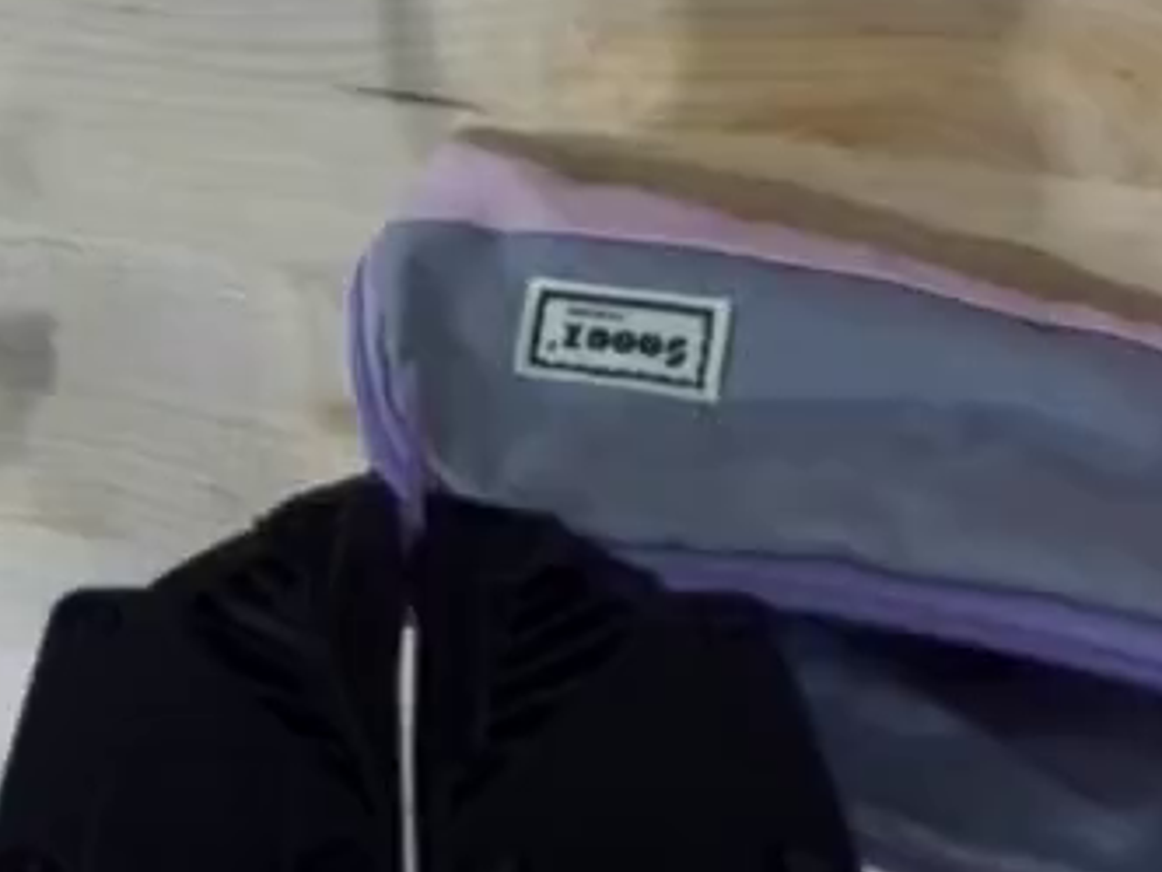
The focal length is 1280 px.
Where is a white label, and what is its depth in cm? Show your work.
Pixel: (638, 337)
Endpoints: (519, 326), (724, 351)
Size in pixels = sqrt((724 - 519)**2 + (351 - 326)**2) = 207 px
Actual size ~ 3.9 cm
Depth = focal length * actual size / size in pixels = 1280 * 3.9 / 207 = 24.1 cm
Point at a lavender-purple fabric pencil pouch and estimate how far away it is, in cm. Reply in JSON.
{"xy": [1121, 565], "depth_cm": 22.3}
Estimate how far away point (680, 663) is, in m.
0.135
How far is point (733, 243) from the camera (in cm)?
25.6
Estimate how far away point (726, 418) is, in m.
0.237
